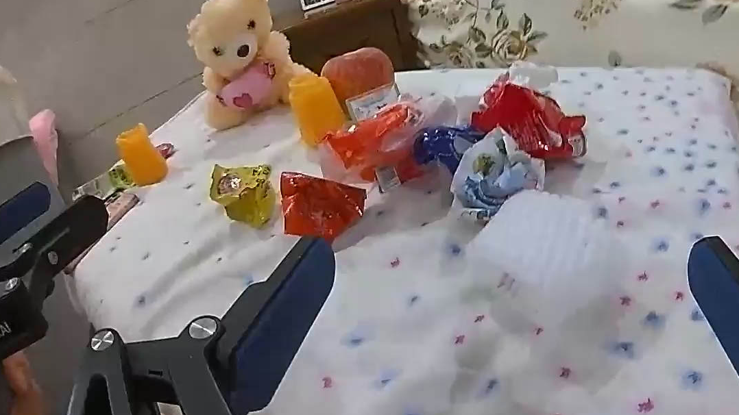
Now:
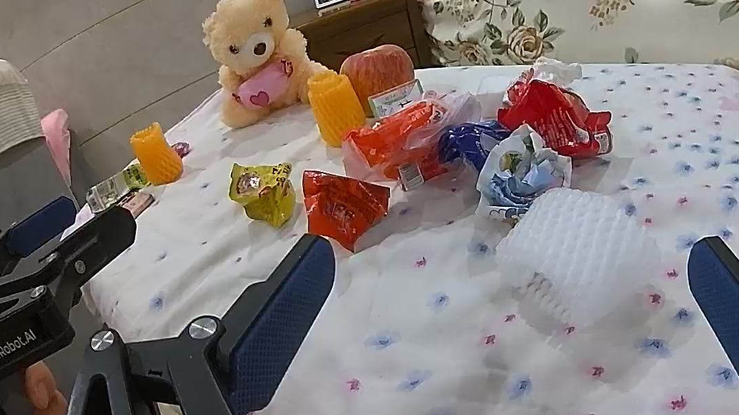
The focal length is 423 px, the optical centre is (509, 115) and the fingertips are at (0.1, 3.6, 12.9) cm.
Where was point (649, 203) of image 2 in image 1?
[621, 206]
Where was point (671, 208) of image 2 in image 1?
[643, 211]
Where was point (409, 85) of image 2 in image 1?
[387, 88]
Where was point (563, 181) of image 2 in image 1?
[536, 184]
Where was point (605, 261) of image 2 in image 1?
[573, 263]
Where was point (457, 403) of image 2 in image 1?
[427, 400]
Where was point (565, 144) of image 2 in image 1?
[538, 147]
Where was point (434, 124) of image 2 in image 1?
[409, 126]
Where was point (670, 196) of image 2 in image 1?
[642, 199]
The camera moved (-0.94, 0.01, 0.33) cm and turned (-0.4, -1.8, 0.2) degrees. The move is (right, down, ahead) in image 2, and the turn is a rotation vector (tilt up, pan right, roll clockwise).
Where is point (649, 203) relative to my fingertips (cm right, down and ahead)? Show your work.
Match in image 1: (621, 206)
Lens distortion: too large to triangulate
Estimated depth ≈ 26.9 cm
Right of the camera ≈ 9.4 cm
Down from the camera ≈ 5.9 cm
Offset = (right, down, depth) - fingertips = (9.4, 5.9, 26.9) - (0.1, 3.6, 12.9) = (9.3, 2.3, 14.0) cm
Is that point where the fingertips would close? no
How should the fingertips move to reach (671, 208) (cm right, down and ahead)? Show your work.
Match in image 1: (643, 211)
Lens distortion: too large to triangulate
Estimated depth ≈ 26.4 cm
Right of the camera ≈ 10.8 cm
Down from the camera ≈ 6.2 cm
Offset = (right, down, depth) - fingertips = (10.8, 6.2, 26.4) - (0.1, 3.6, 12.9) = (10.7, 2.6, 13.5) cm
Is that point where the fingertips would close? no
